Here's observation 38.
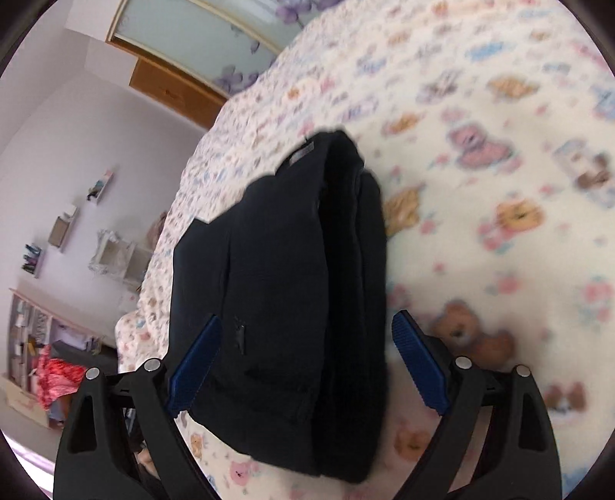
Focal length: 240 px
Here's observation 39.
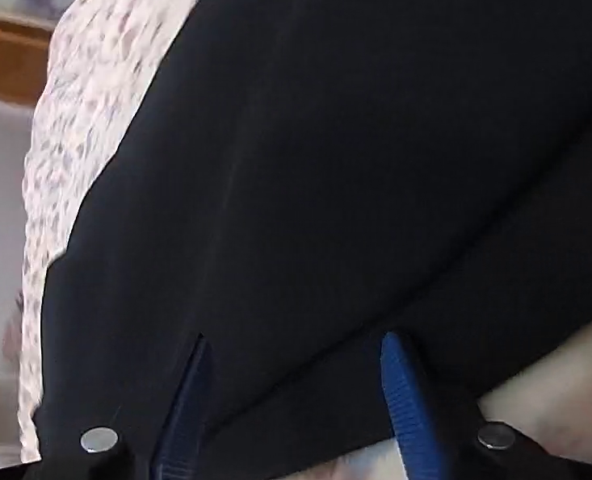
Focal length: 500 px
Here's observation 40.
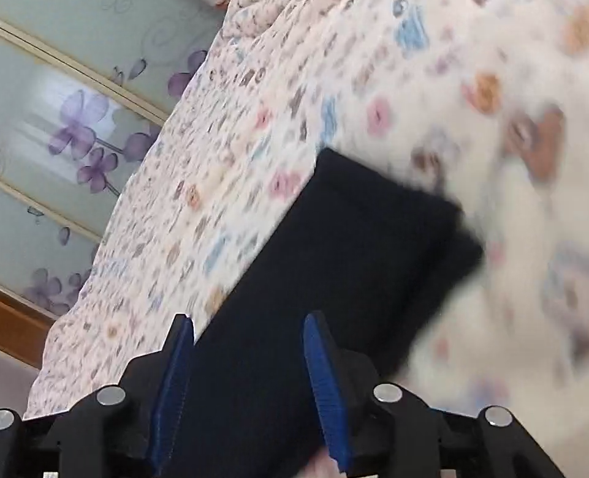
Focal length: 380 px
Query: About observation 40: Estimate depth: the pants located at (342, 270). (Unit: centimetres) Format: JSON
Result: {"answer_cm": 21.2}
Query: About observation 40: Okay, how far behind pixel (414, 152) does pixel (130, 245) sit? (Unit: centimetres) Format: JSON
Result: {"answer_cm": 71.0}
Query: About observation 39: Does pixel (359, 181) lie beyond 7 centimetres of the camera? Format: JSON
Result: {"answer": true}
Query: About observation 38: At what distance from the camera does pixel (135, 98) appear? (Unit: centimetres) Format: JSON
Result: {"answer_cm": 206.0}
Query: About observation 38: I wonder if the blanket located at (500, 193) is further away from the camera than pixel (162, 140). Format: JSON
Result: {"answer": false}
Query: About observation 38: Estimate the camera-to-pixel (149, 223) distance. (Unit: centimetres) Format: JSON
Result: {"answer_cm": 212.7}
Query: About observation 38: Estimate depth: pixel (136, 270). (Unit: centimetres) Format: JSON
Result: {"answer_cm": 174.7}
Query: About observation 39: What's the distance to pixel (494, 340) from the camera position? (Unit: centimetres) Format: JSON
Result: {"answer_cm": 9.1}
